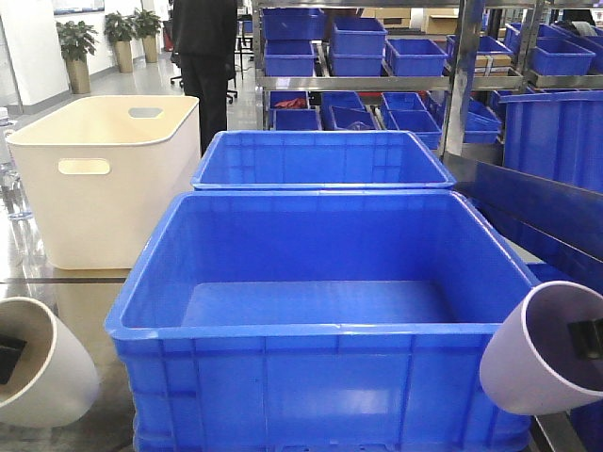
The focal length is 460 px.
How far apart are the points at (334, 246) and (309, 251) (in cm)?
4.1
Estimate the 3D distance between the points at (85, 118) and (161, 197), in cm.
38.4
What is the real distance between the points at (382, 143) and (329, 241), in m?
0.380
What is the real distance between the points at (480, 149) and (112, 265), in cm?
81.2
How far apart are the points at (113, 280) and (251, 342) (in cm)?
48.2
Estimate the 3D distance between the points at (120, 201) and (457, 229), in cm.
52.5
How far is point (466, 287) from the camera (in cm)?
64.0
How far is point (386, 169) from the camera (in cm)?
104.1
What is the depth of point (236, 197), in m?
0.698
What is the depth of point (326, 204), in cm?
70.0
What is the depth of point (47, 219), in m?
0.761
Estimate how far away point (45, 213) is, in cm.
75.5
